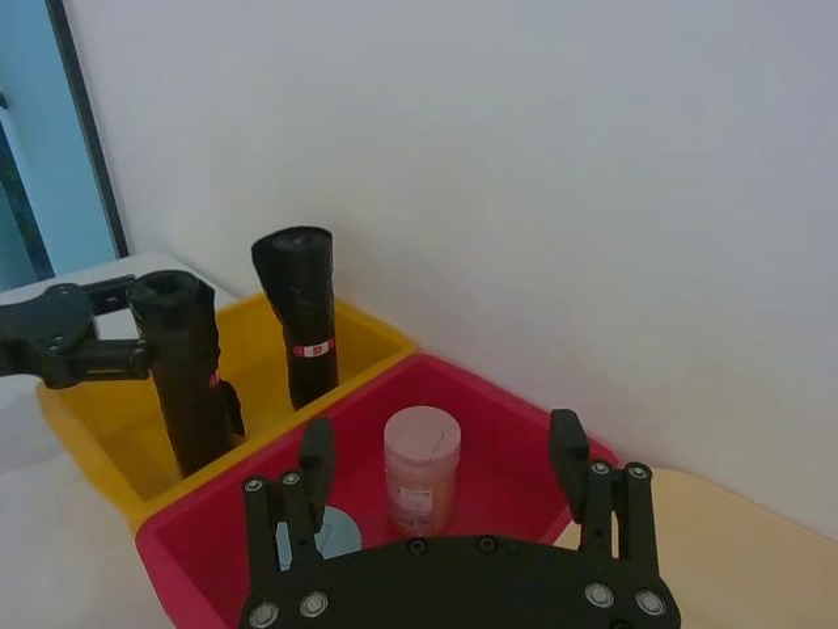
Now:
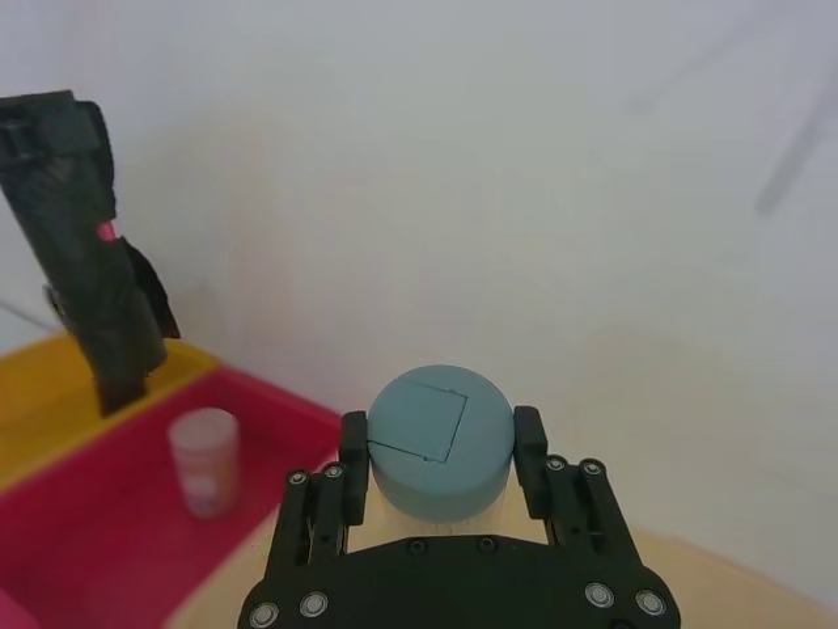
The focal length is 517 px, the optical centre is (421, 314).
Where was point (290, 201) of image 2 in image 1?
[553, 149]
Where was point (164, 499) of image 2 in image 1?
[363, 504]
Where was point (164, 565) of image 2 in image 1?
hidden
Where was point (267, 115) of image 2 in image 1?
[540, 31]
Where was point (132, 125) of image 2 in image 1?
[348, 60]
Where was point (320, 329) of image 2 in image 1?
[566, 319]
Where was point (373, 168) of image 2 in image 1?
[708, 97]
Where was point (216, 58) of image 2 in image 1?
out of view
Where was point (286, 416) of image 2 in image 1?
[506, 421]
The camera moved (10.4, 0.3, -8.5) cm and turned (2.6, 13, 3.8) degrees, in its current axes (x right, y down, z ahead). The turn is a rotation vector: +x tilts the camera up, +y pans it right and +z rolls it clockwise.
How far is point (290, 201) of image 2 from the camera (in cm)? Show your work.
In image 1: (553, 149)
Lens distortion: small
Corrected for the turn = (553, 149) rotated by (-2.6, -13, -3.8) degrees = (422, 175)
Shift in x = 422 − 290 = 132 px
Pixels from centre = 422 − 421 = 1 px
Depth = (focal length × move right − pixels from centre × move ahead) / shift = (517 × 10.4 − 1 × (-8.5)) / 132 = (5376.8 − (-8.5)) / 132 = 5385.3 / 132 = 40.8 cm
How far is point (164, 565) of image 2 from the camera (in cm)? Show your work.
In image 1: hidden, so can't triangulate
Depth by eye ≈ 38.3 cm
